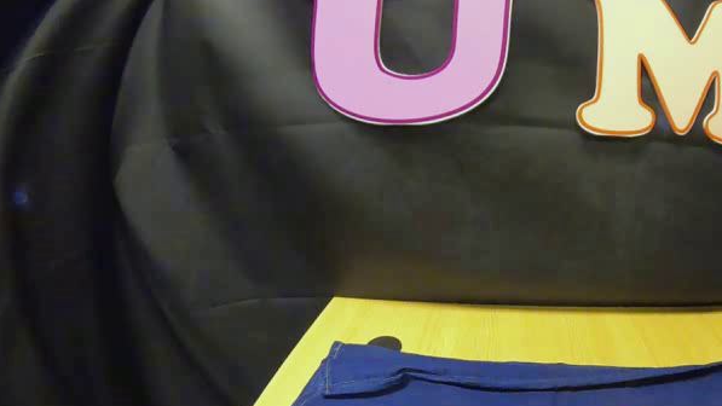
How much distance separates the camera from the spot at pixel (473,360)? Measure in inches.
17.0 inches.
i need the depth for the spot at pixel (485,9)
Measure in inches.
16.4 inches.
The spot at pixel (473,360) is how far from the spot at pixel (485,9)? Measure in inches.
20.0 inches.
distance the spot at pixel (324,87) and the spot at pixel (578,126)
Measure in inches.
13.8 inches.
